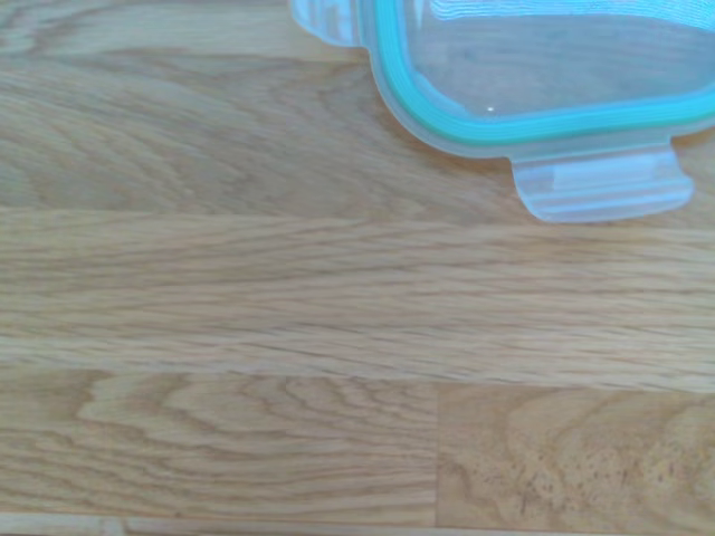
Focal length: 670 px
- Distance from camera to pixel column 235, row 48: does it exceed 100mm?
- yes
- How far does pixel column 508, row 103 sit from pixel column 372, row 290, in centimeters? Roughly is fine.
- 7cm
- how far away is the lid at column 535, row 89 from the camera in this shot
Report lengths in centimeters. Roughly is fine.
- 22cm or so.
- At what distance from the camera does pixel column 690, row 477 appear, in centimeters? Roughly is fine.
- Depth: 21cm.
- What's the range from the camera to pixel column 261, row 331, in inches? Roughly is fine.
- Maybe 8in.
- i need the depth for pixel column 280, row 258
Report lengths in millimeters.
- The camera is 214mm from pixel column 280, row 258.
